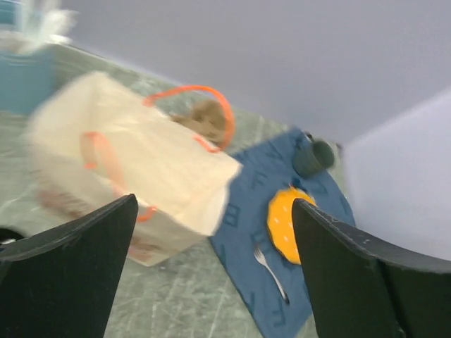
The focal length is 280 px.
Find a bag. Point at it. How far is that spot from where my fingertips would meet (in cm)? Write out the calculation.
Where the fingertips would meet: at (213, 203), depth ≈ 14.9 cm
Bag: at (103, 146), depth ≈ 41.2 cm
Ahead = object depth - fingertip depth = 41.2 - 14.9 = 26.3 cm
Right of the fingertips ≈ -17.5 cm
Down from the fingertips ≈ -5.5 cm
Total distance = √(ahead² + right² + down²) = √(26.3² + (-17.5)² + (-5.5)²) = 32.1 cm
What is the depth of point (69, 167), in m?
0.272
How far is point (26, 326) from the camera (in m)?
0.070
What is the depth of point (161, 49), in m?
0.626
